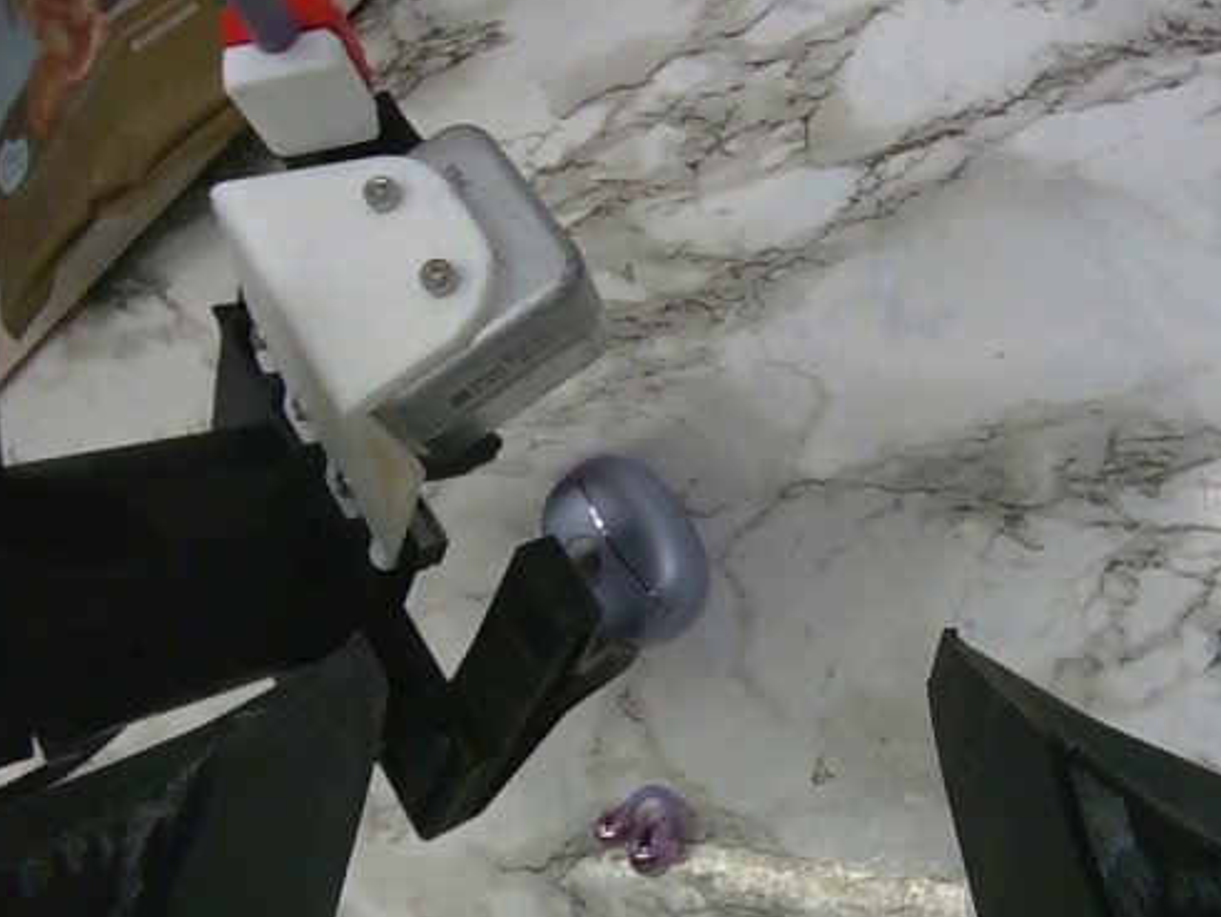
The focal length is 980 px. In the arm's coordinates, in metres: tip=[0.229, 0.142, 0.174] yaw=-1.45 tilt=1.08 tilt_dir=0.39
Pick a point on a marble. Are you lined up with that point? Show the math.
Marble: pixel (1037, 270)
Spot straight below the gripper: (911, 676)
Offset right in the picture ≈ 0.043 m
Offset up in the picture ≈ 0.117 m
Picture right, in the arm's axes = (cos(yaw), sin(yaw)) = (cos(-1.45), sin(-1.45)) = (0.121, -0.993)
Picture up, in the arm's axes = (-sin(yaw), cos(yaw)) = (0.993, 0.121)
Move = offset right × picture right + offset up × picture up = 0.043 × (0.121, -0.993) + 0.117 × (0.993, 0.121) = (0.121, -0.029) m
Goal = tip + move = (0.229, 0.142) + (0.121, -0.029) = (0.350, 0.113) m
Distance to move = √(0.121² + (-0.029)²) = 0.124 m
Lined up (within 0.02 m)? 0.124 ≥ 0.02, so no
